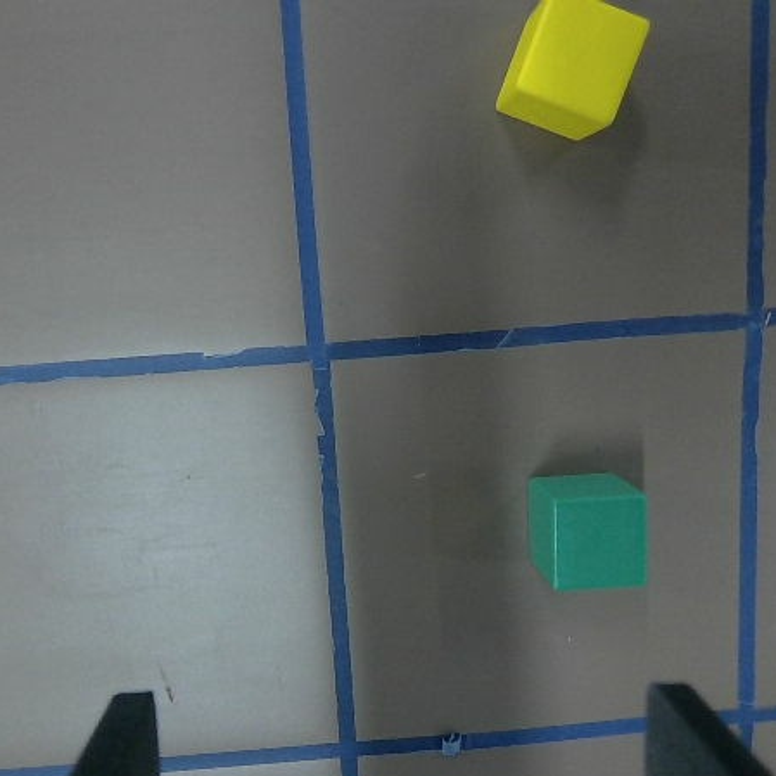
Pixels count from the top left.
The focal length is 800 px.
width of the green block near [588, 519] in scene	6 centimeters
